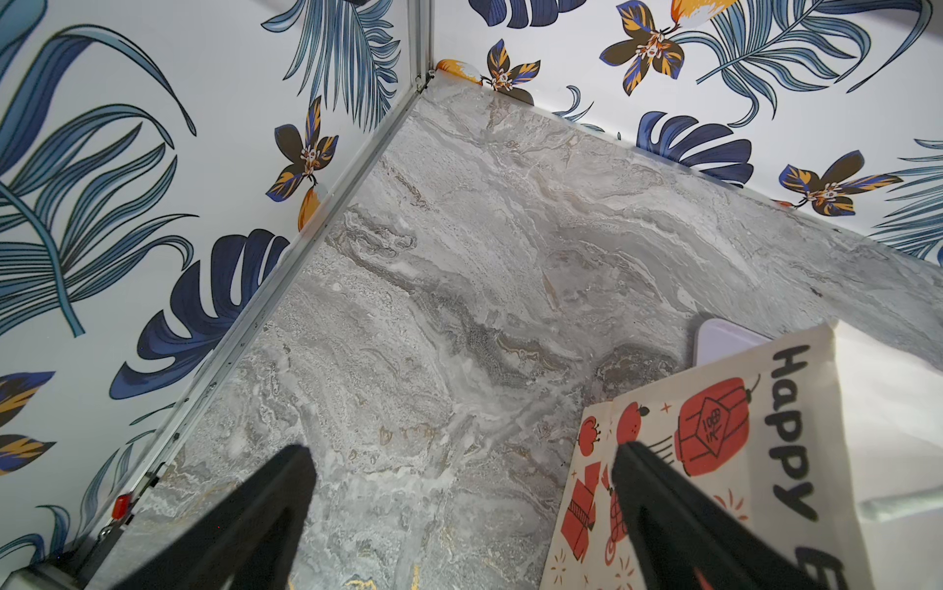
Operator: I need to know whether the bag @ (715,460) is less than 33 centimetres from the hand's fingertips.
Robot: Yes.
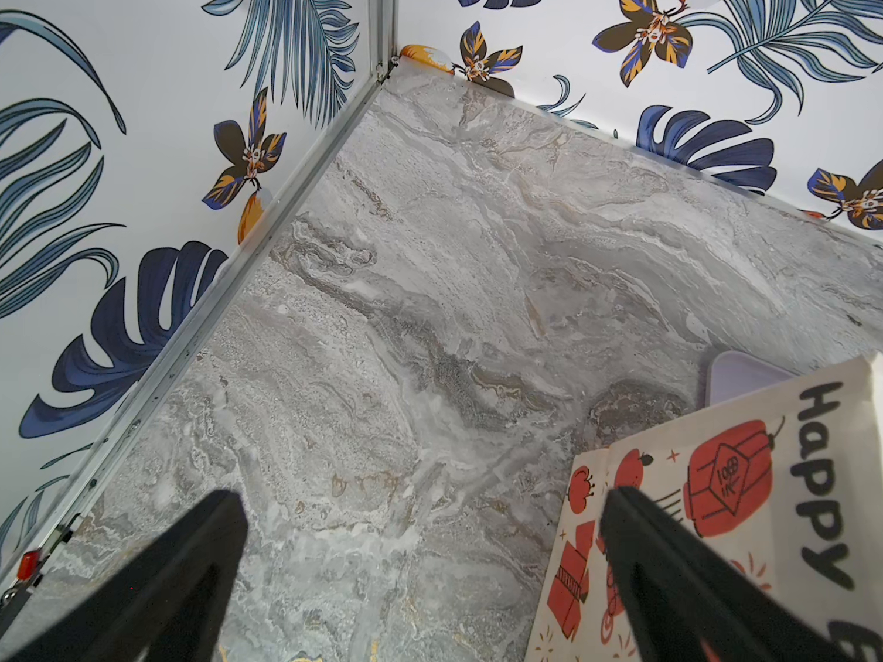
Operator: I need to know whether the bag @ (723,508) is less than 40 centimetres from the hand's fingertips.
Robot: Yes.
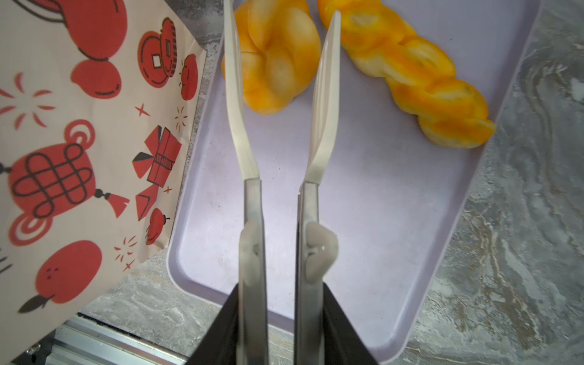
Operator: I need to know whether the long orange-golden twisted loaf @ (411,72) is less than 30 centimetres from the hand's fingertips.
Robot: Yes.
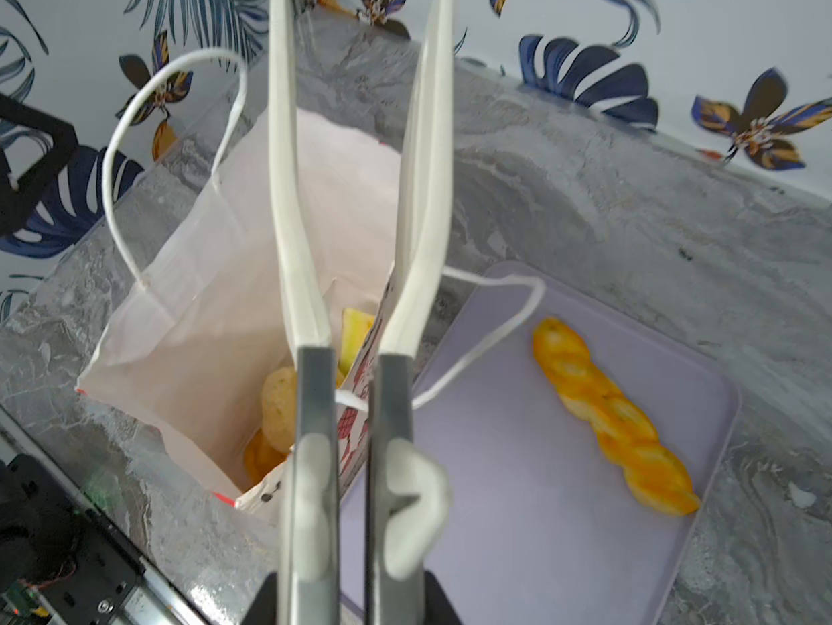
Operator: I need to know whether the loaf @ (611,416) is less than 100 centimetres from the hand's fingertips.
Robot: Yes.
